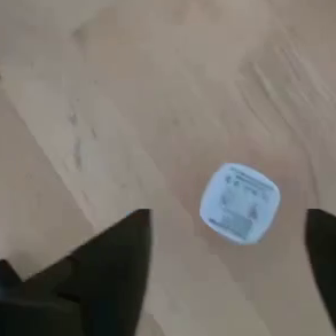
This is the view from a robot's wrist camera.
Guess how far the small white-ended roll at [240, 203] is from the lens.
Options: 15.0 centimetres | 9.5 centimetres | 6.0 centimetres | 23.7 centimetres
15.0 centimetres
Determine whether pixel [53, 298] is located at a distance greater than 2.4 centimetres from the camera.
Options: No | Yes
Yes
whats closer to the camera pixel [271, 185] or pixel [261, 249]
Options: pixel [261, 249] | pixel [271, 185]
pixel [271, 185]
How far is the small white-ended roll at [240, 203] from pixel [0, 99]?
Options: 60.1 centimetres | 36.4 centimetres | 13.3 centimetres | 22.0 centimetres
13.3 centimetres
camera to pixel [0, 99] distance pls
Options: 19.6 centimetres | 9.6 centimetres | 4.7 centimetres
19.6 centimetres
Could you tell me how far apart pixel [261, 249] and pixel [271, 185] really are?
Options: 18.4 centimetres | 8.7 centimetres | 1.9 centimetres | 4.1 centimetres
4.1 centimetres
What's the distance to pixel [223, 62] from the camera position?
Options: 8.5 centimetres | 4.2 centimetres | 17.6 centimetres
17.6 centimetres
